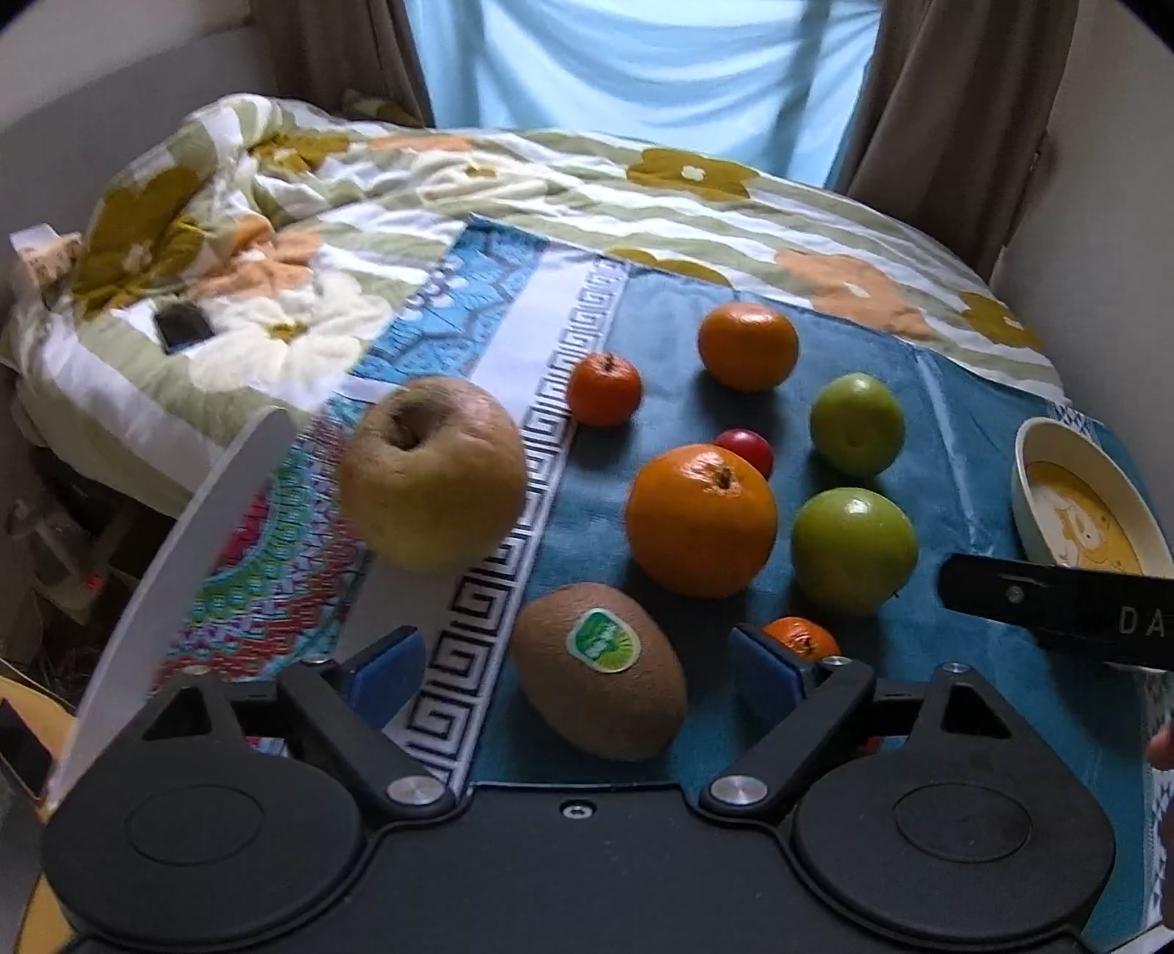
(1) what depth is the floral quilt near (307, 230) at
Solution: From the viewpoint of this photo, the floral quilt is 30.5 inches away.
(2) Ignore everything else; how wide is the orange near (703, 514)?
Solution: A gripper closing on the orange near (703, 514) needs an opening of about 2.3 inches.
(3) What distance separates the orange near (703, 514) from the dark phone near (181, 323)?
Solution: The direct distance between the orange near (703, 514) and the dark phone near (181, 323) works out to 30.8 inches.
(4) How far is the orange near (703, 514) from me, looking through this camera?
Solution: Along the camera's viewing axis, the orange near (703, 514) is 7.5 inches out.
